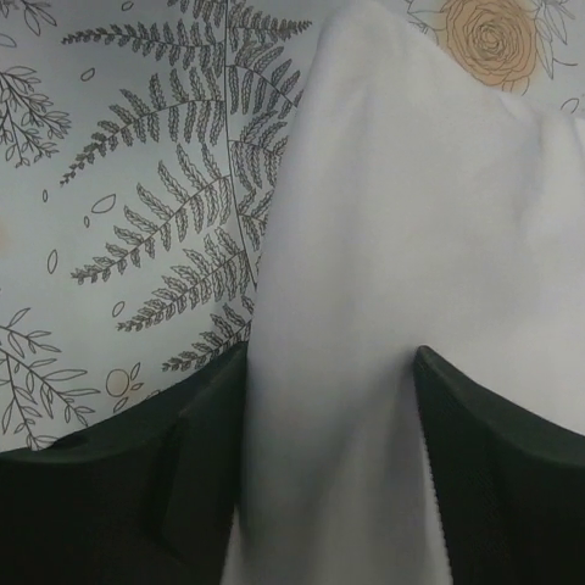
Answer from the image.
The white t-shirt at pixel (469, 243): left or right of the hand? Tell me briefly.
=> Right, judging by the image.
How far should I advance the hand so its fingertips are level with the white t-shirt at pixel (469, 243) in cm? A rough figure will do. Tell me briefly.
=> Still 3cm.
